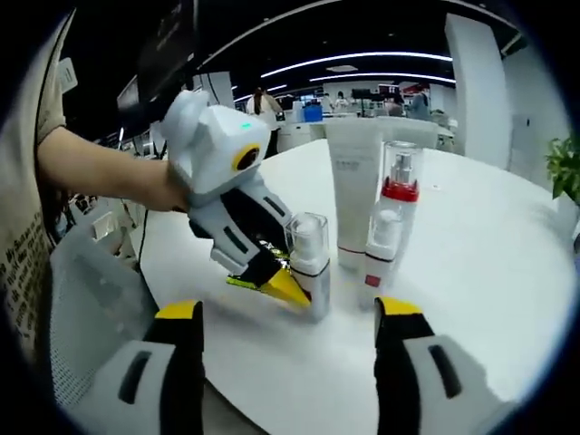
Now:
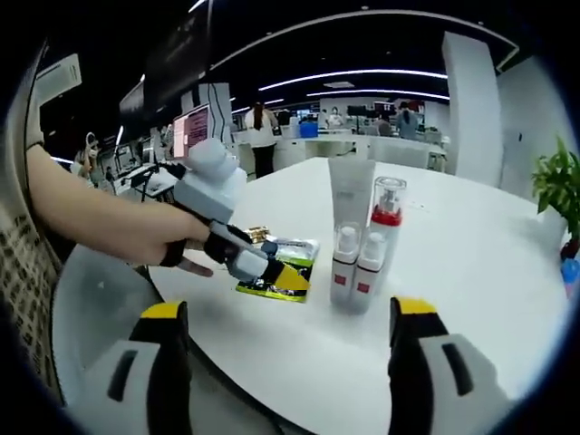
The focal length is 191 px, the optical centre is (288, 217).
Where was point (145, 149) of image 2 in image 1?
[145, 144]
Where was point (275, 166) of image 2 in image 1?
[279, 150]
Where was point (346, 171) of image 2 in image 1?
[348, 135]
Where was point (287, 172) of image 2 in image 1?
[293, 153]
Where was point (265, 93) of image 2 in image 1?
[267, 80]
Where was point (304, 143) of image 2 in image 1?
[308, 127]
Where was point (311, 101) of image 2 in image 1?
[314, 86]
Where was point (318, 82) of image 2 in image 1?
[321, 67]
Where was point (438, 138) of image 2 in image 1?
[445, 121]
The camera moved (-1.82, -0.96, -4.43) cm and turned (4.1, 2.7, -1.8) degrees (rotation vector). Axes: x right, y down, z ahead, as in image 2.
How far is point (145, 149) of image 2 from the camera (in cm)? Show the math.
Same point in image 1: (145, 144)
Lens distortion: too large to triangulate
Depth ≈ 123.4 cm
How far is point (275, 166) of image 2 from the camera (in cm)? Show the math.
Same point in image 1: (279, 150)
Lens distortion: small
Corrected for the turn = (279, 150) rotated by (-4.1, -2.7, 1.8) degrees = (272, 164)
Parallax in x = 272 - 275 = -3 px, too small to triangulate
Depth ≈ 312.0 cm
